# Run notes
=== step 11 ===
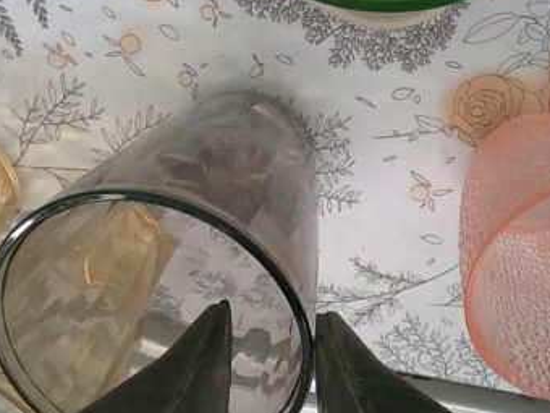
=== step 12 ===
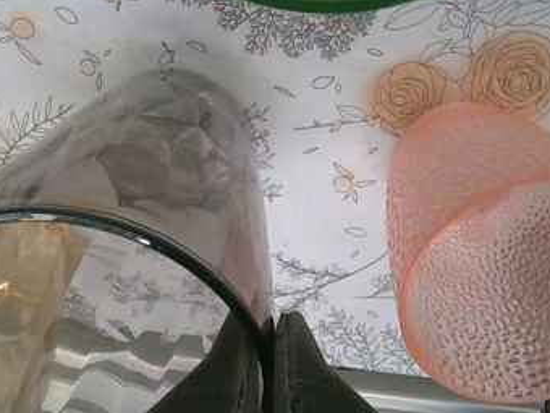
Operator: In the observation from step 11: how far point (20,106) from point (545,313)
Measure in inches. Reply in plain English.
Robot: I'd say 9.2 inches.
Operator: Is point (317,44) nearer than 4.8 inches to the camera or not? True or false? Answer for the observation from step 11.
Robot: False.
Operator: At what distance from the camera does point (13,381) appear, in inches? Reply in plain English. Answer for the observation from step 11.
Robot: Approximately 6.5 inches.
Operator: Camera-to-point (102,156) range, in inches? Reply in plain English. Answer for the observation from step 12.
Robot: Its depth is about 5.7 inches.
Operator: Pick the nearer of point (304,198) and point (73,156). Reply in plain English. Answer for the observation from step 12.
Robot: The nearer one is point (73,156).
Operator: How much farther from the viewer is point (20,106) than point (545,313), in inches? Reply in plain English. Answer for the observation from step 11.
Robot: Just about 2.3 inches.
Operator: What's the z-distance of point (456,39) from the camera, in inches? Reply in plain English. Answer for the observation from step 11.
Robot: 9.7 inches, roughly.
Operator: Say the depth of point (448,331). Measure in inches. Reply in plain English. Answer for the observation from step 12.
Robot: 8.0 inches from the camera.
